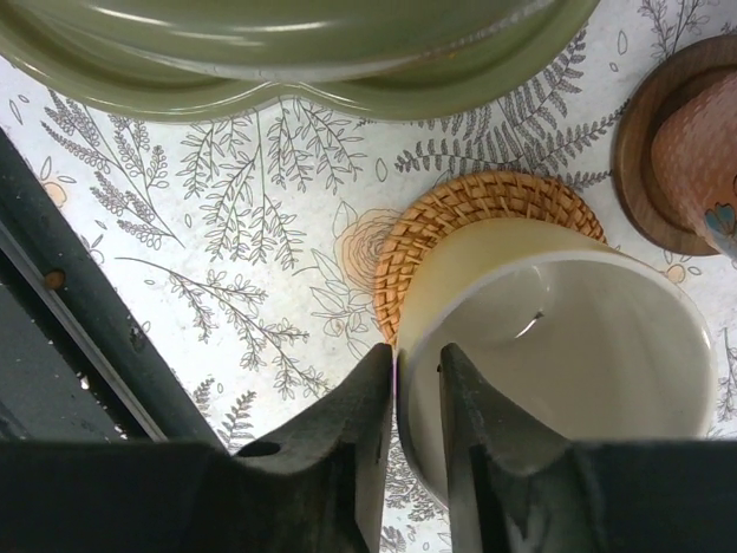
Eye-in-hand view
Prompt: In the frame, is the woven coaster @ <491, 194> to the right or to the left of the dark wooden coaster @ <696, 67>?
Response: Left.

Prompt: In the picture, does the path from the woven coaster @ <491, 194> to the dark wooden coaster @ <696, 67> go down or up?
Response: Up.

